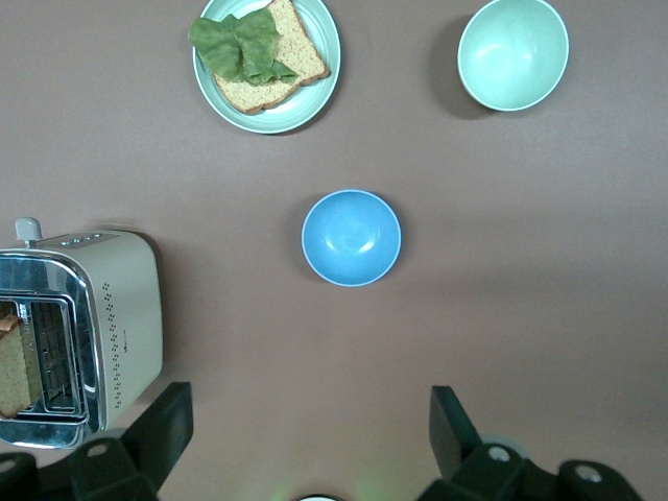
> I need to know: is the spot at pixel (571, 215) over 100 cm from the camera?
no
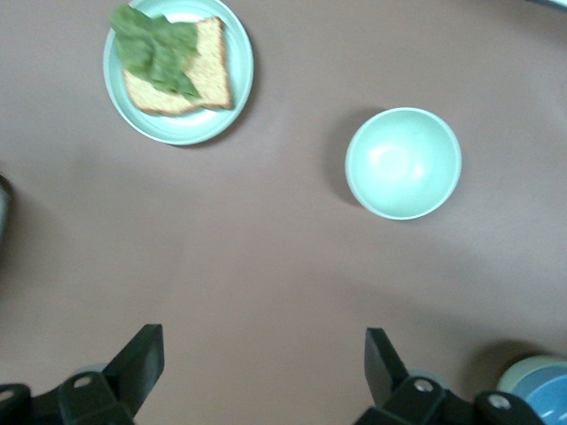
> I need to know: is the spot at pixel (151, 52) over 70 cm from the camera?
no
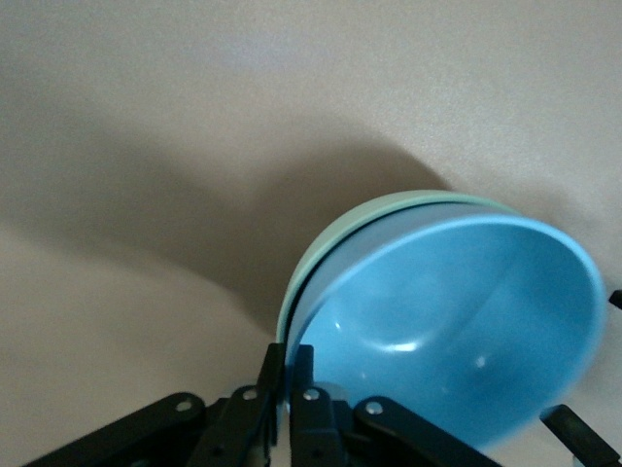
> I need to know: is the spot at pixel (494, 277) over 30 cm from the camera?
no
